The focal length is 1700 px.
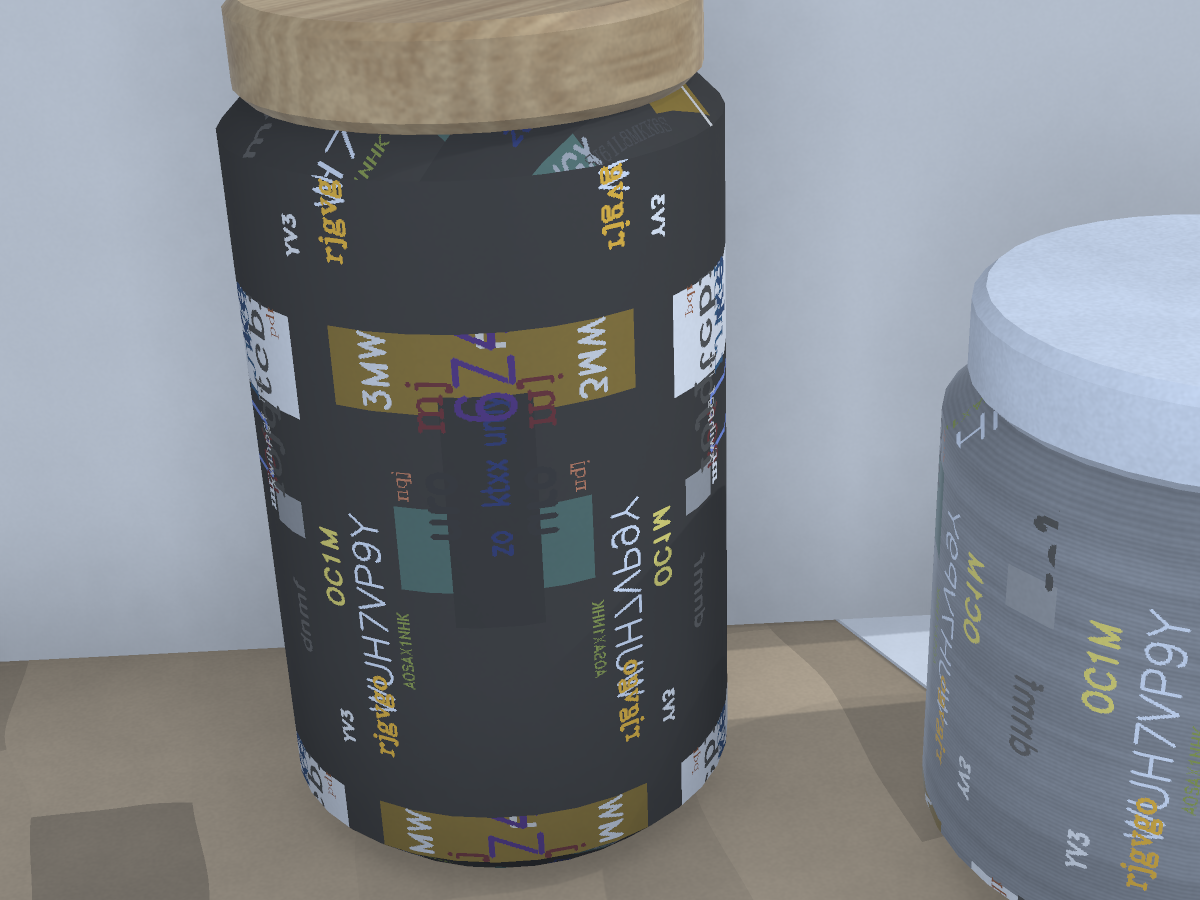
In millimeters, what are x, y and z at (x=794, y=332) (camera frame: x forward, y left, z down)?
(323, -37, -22)

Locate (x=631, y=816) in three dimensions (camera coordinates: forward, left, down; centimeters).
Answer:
(27.9, -0.5, 6.0)

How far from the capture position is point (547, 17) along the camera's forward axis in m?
0.23

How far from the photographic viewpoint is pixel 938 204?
313mm

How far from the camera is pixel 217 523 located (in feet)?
1.10

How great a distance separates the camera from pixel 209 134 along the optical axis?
30.2 centimetres

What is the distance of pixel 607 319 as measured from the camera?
0.24 meters

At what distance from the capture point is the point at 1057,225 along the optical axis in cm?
31.5

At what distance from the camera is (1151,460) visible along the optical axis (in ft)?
0.73

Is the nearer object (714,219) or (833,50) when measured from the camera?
(714,219)

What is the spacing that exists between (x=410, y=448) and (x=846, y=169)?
0.11 metres

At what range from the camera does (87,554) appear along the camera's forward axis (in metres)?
0.34

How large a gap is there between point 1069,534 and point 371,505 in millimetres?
100

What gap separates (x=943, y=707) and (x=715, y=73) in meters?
0.12

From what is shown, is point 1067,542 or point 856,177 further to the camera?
point 856,177

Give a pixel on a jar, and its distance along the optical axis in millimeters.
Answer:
(488, 407), 241 millimeters

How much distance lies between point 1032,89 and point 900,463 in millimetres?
76

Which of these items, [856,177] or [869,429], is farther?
[869,429]
